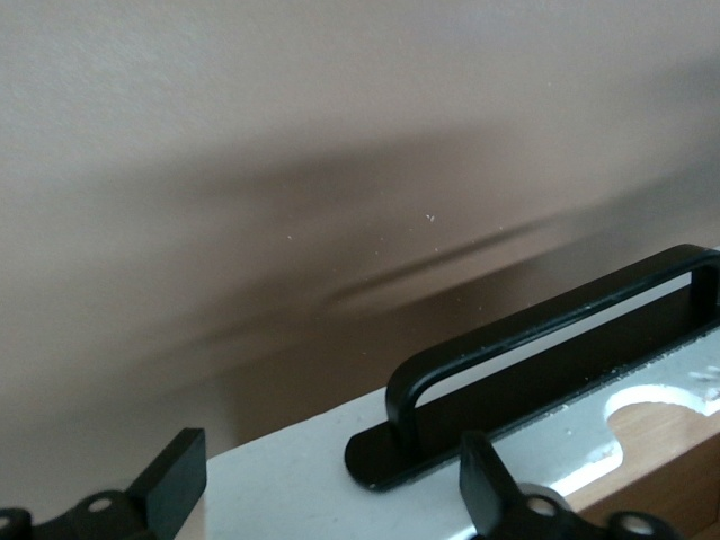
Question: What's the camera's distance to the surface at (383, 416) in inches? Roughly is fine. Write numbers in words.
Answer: Seven inches.

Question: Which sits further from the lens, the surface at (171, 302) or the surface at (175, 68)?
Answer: The surface at (171, 302).

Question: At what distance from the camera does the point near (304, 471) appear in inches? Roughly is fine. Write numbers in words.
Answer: Seven inches.

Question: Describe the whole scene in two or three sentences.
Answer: A black handle with a flat backing plate sits on a pale white or grey surface with an irregular, curved edge, and light wood shows beside it at the lower right. A smooth brownish-grey surface with soft dark shadows or reflections fills most of the rest of the view. Two black gripper fingers reach in from the bottom edge.

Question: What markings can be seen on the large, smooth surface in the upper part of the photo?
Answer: It has a few tiny pale specks scattered over it, along with blurry dark shadows or reflections.

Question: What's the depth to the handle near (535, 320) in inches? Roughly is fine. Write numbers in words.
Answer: Six inches.

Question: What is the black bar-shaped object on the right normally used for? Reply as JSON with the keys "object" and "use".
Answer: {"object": "handle", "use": "gripping by hand to pull, open or lift the thing it is attached to"}

